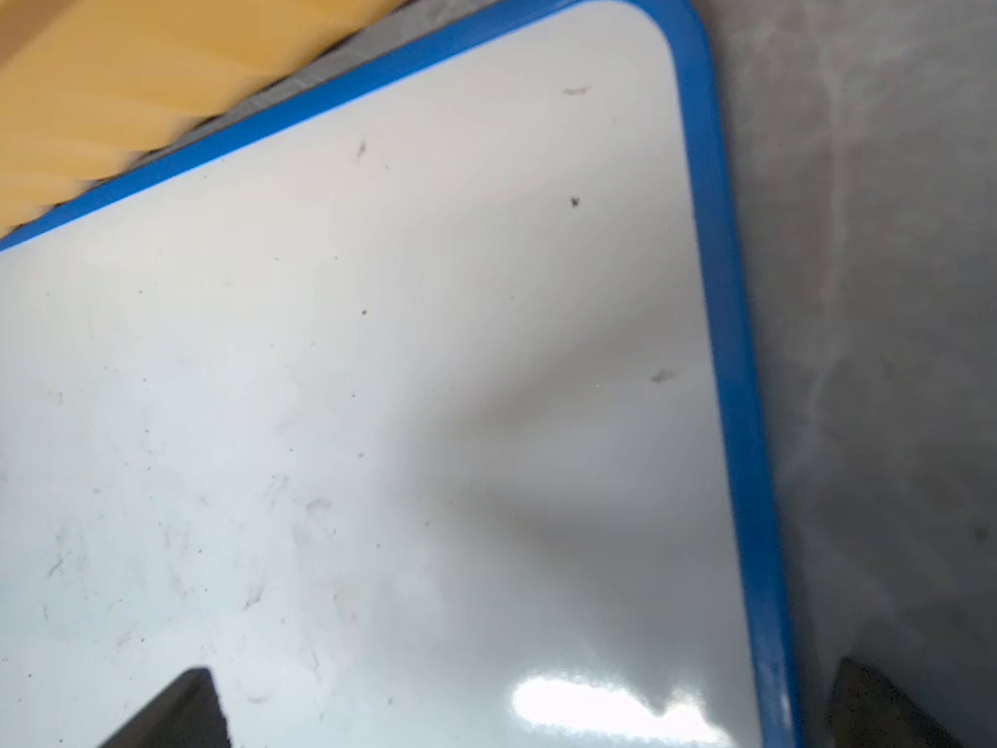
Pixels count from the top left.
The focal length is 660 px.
Operator: Moving sideways, through which edge could the whiteboard at pixel 343,398 leave the frame after the shorter trip: left or right? Format: JSON
Robot: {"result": "left"}
Operator: One statement says the whiteboard at pixel 343,398 is right of the image centre; another says it is left. Which should be accepted, the second or the first? Format: JSON
Robot: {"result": "the second"}
